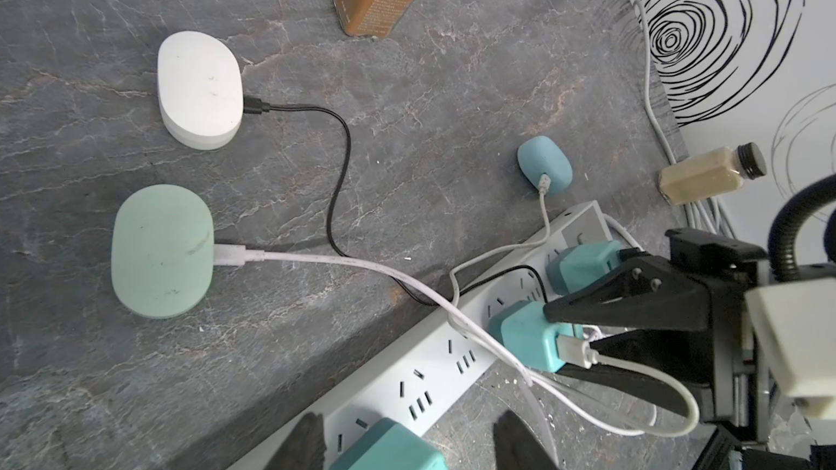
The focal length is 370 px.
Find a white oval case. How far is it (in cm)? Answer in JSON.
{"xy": [200, 90], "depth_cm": 19.4}
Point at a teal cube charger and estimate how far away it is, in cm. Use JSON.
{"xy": [523, 336], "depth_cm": 24.3}
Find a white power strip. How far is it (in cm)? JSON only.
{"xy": [400, 397], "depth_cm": 21.1}
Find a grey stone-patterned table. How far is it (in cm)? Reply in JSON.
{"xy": [58, 0], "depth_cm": 19.3}
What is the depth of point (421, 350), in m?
0.226
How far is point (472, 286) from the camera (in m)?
0.286
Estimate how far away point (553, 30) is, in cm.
47.7
